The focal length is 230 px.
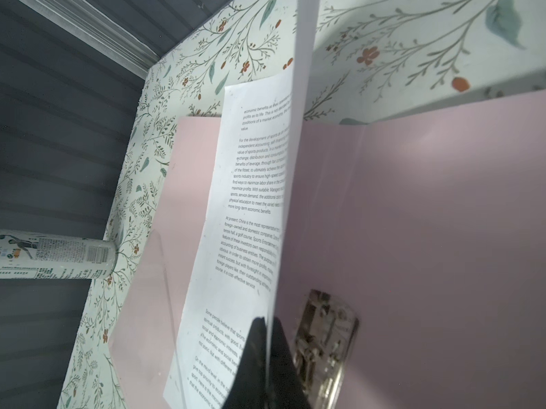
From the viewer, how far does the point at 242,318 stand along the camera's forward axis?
0.181m

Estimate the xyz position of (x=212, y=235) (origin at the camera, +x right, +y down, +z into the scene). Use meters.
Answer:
(-0.061, 0.028, 0.227)

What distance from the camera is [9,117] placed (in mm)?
362

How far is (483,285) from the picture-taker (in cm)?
10.4

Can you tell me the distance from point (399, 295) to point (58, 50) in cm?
62.2

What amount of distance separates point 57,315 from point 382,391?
550 mm

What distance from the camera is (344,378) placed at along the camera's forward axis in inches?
5.10

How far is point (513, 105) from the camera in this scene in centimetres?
11.1

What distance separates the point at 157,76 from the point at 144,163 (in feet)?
0.567

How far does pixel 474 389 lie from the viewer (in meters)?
0.100

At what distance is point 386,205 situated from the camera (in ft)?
0.444

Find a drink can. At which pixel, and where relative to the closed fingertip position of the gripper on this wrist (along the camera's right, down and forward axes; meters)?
(44,254), offset (-0.298, 0.014, 0.201)

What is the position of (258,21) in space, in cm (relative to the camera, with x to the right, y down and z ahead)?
(-1.8, -19.9, 26.2)

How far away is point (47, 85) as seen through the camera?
1.298ft

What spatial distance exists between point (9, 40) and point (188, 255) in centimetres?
46.9

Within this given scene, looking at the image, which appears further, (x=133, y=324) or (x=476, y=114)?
(x=133, y=324)

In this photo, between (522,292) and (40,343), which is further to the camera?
(40,343)

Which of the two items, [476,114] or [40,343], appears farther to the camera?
[40,343]
